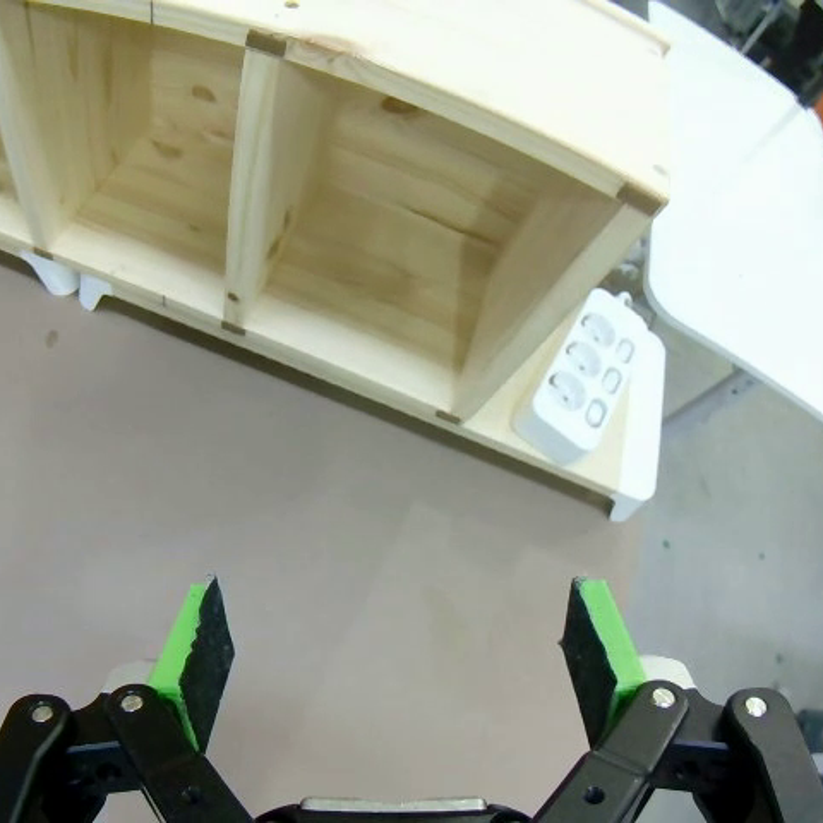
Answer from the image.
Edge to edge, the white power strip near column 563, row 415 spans 2.7 in.
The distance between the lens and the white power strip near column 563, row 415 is 19.7 in.
